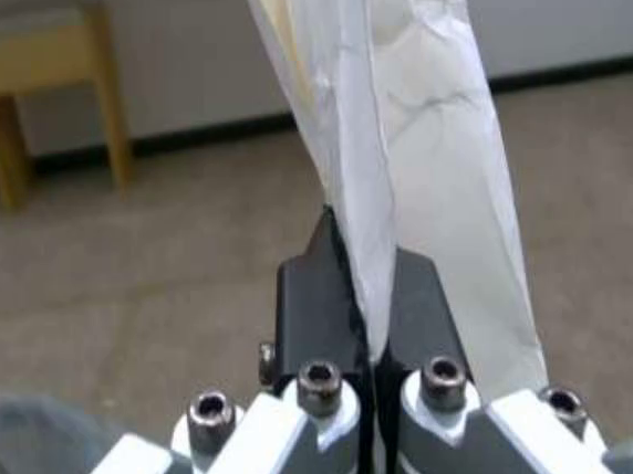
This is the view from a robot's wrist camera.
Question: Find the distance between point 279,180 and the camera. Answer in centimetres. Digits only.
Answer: 147.8

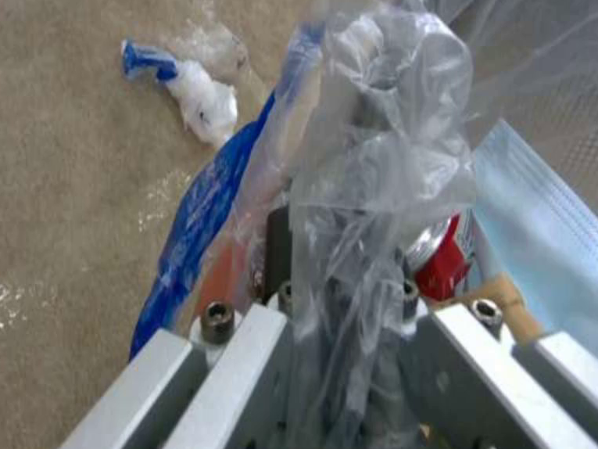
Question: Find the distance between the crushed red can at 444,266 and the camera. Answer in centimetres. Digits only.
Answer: 13.6

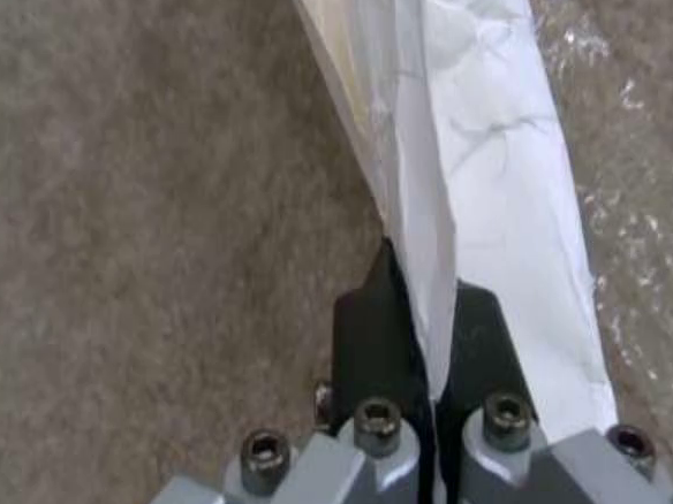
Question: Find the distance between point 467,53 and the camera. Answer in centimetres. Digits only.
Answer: 15.2

